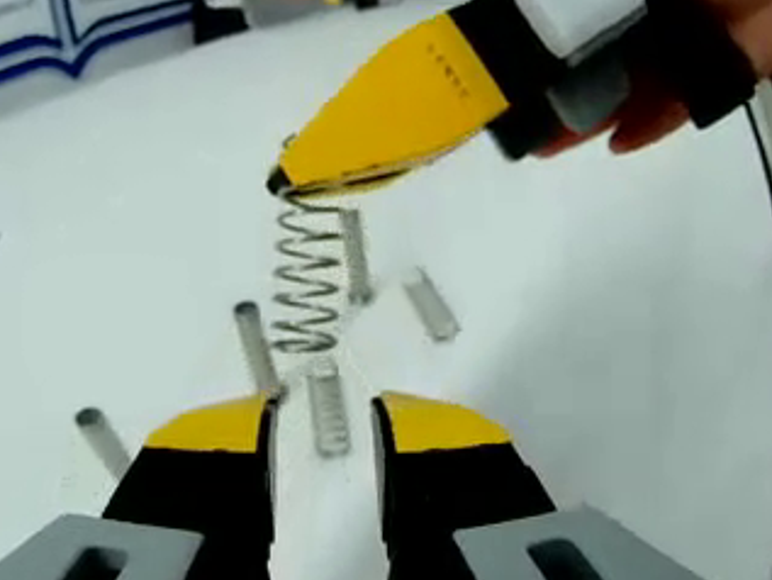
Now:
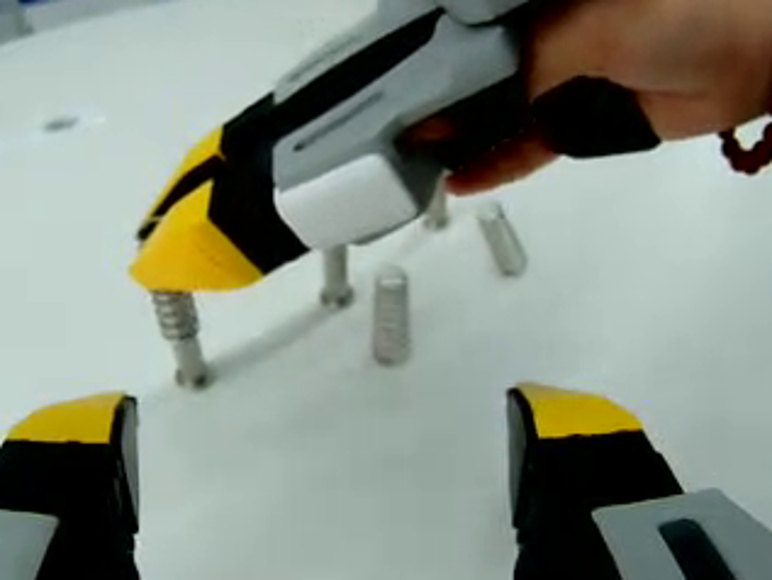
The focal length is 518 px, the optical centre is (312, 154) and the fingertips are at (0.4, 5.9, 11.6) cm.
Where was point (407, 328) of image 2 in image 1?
[345, 416]
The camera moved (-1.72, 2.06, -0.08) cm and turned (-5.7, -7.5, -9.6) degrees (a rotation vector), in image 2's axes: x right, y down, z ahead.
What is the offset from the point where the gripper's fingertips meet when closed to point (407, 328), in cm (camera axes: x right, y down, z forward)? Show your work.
Match in image 1: (345, 416)
Lens distortion: too large to triangulate
Depth ≈ 22.2 cm
Right of the camera ≈ 4.3 cm
Down from the camera ≈ 7.9 cm
From the fingertips = (right, down, depth) - fingertips = (4.3, 7.9, 22.2) - (0.4, 5.9, 11.6) = (3.9, 2.0, 10.6) cm
Would closing now pinch that exact spot? no
